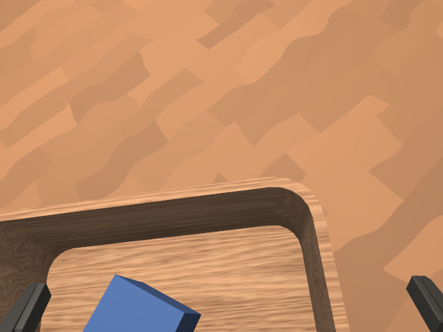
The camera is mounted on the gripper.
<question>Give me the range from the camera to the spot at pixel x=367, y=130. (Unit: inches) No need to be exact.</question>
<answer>9 in</answer>
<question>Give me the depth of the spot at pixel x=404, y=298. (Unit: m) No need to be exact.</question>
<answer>0.19 m</answer>
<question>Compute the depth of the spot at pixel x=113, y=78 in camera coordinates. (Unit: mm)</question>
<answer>292 mm</answer>
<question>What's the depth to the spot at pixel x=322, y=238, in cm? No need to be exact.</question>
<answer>14 cm</answer>
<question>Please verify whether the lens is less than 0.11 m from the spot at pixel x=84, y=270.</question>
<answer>nope</answer>
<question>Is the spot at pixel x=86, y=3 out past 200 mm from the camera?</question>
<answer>yep</answer>
